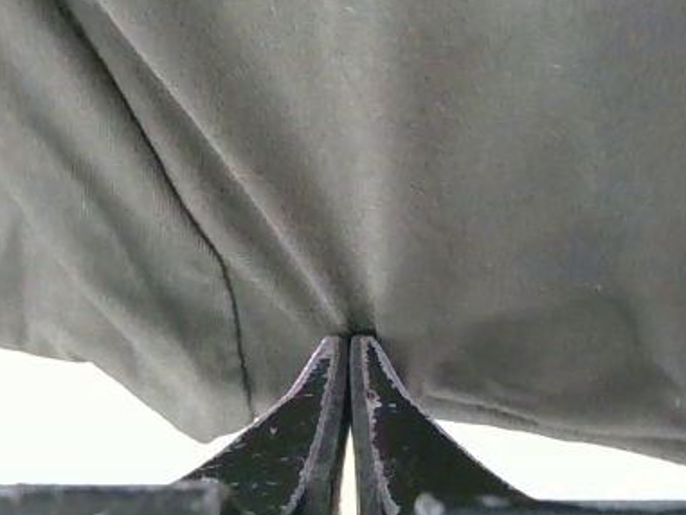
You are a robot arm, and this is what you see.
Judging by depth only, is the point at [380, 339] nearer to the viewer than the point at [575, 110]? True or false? False
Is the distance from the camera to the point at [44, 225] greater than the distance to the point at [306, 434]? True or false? True
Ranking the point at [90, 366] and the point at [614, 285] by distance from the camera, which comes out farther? My answer is the point at [90, 366].
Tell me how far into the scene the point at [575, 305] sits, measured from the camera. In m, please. It's about 0.123m away.
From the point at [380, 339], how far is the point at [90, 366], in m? approx 0.088m
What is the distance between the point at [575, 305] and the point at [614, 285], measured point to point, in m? Roughly 0.008m in a straight line.
